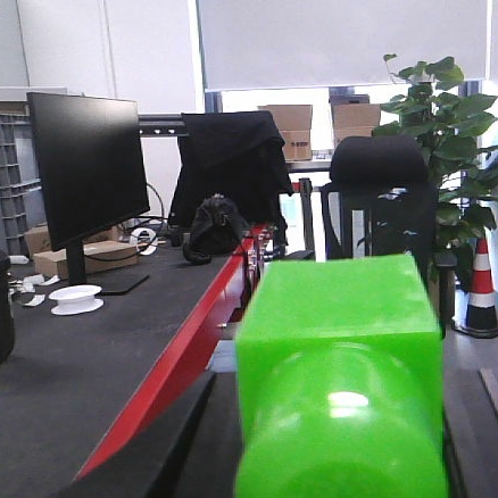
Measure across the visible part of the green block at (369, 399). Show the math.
Real size ≈ 3.2 cm
Endpoints: (239, 399), (442, 399)
Size in the image = 442 - 239 = 203 px
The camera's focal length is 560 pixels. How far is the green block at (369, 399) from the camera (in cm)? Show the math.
Distance from the camera = focal length · real size / size in the image = 560 · 3.2 / 203 = 8.8 cm
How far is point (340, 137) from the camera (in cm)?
292.8
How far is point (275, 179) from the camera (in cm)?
211.4
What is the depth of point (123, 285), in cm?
143.2
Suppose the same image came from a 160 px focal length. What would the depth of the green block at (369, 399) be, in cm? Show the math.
Distance from the camera = focal length · real size / size in the image = 160 · 3.2 / 203 = 2.5 cm
